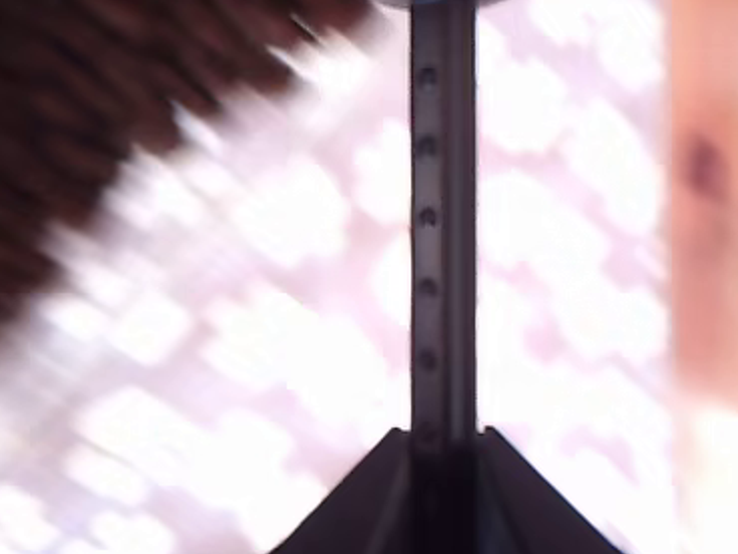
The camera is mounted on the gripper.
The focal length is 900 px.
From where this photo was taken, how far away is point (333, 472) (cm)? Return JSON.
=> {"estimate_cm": 33.2}
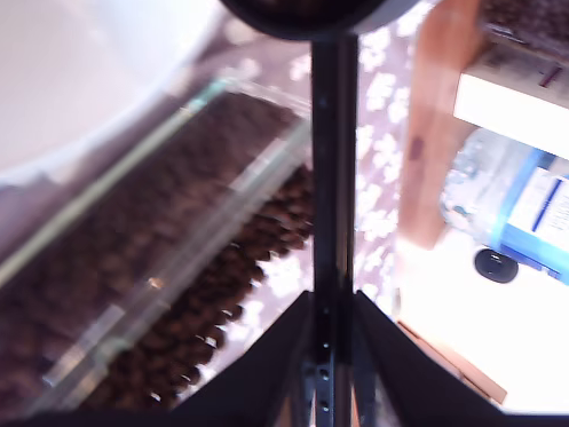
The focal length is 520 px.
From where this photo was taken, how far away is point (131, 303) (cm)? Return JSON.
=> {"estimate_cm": 16.8}
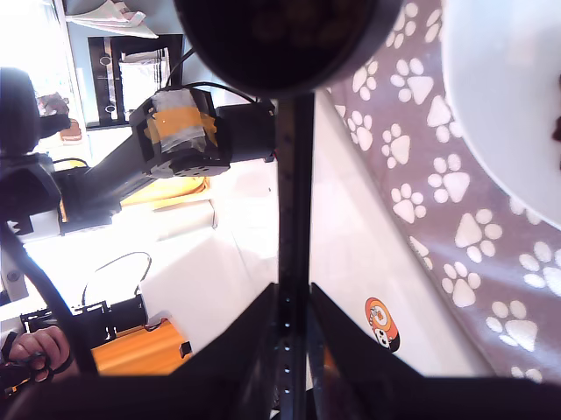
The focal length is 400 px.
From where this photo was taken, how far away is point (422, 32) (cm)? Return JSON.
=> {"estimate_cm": 25.9}
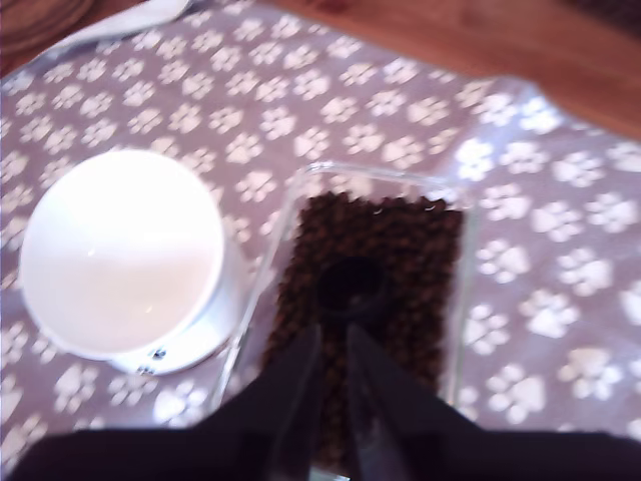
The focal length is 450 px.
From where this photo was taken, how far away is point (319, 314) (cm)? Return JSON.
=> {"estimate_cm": 26.0}
